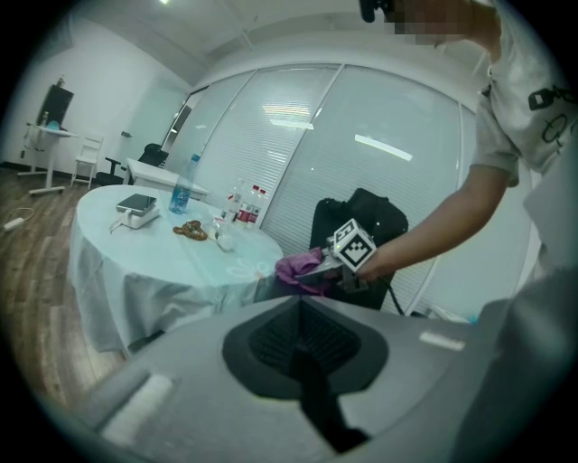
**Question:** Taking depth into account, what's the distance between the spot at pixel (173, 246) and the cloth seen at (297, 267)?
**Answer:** About 29.4 centimetres.

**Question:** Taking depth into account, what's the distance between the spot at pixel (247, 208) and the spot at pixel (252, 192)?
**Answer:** About 8.8 centimetres.

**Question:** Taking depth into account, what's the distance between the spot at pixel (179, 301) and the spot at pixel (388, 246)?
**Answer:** About 42.3 centimetres.

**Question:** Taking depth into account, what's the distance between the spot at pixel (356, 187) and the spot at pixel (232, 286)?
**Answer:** About 80.4 centimetres.

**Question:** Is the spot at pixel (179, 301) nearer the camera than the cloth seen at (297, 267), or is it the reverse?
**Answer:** Closer: the spot at pixel (179, 301)

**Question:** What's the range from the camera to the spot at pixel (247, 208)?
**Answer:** The depth is 67.6 centimetres.

